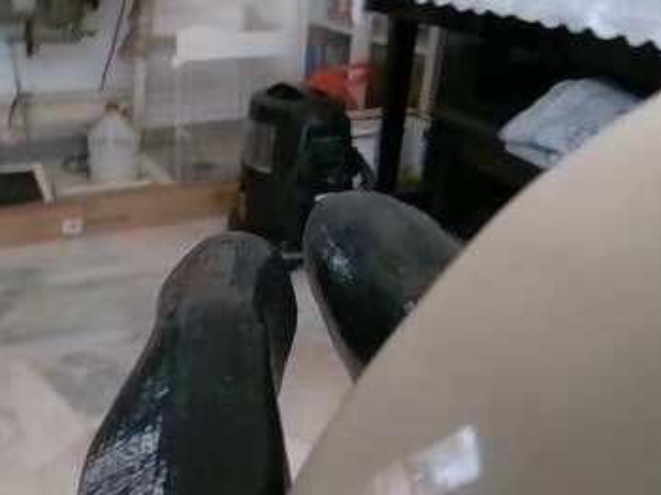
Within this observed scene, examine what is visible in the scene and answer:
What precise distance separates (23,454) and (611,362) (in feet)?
4.31

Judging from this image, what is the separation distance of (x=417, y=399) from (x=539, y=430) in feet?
0.05

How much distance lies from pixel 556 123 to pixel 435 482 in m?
1.37

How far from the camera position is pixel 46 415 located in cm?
131.1

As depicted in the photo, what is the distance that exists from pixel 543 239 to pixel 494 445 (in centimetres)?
2.0

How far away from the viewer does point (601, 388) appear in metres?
0.06

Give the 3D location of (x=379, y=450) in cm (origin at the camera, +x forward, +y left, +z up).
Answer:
(7.9, -0.5, -2.1)

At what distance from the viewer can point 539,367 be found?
0.222ft

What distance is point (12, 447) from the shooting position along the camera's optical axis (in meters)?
1.23

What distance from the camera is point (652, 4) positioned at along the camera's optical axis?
50.92 inches

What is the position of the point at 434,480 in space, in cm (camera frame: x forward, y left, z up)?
(7.1, -0.9, -2.1)

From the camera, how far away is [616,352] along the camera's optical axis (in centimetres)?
6.3

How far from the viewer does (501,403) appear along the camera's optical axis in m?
0.07

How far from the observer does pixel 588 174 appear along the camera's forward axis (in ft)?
0.26

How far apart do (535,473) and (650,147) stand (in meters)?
0.03

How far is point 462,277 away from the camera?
0.08 m

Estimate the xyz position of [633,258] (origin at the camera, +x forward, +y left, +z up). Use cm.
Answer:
(6.5, -2.4, -0.1)
